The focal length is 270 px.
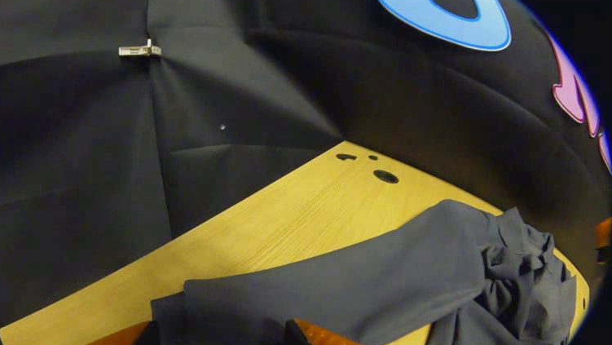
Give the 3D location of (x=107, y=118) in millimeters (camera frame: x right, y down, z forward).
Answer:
(-387, -146, 411)

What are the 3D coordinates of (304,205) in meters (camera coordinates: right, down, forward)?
(-0.002, 0.052, 0.369)

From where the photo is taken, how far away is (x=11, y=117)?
9.03 inches

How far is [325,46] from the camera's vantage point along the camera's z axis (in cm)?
51.8

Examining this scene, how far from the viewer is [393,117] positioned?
55.9 centimetres

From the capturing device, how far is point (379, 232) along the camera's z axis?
346 millimetres

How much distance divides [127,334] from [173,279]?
0.355 feet

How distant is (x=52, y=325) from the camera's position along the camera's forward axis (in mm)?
97

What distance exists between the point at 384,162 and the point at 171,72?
1.737 feet

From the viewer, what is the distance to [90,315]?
12.5 centimetres

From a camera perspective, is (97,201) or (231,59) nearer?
(97,201)

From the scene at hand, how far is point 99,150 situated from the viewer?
0.411 meters

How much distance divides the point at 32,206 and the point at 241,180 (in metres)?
0.509

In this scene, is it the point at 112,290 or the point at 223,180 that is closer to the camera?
the point at 112,290

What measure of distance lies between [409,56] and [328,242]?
1.419ft

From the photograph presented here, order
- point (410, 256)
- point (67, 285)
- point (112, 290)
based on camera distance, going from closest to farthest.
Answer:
point (112, 290)
point (410, 256)
point (67, 285)

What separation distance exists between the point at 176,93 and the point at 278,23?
0.303 m

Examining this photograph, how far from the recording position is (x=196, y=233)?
26.1cm

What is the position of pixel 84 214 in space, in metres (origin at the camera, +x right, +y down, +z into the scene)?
(-0.465, 0.087, 0.401)

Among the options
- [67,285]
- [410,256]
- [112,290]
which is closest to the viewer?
[112,290]

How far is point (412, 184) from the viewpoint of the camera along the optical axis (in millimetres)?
520

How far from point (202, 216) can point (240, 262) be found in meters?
0.453

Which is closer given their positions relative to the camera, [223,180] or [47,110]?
[47,110]
